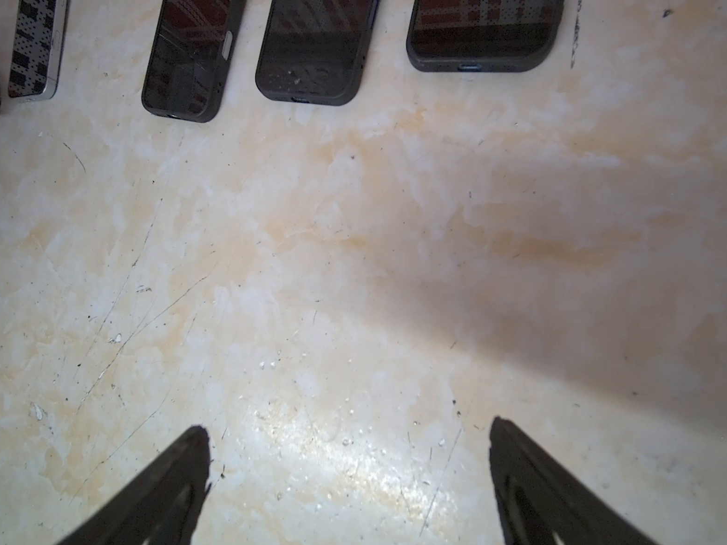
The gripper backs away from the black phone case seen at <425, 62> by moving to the left.
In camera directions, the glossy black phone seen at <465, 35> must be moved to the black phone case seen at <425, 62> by 19 millimeters to the left, 8 millimeters down and 8 millimeters forward.
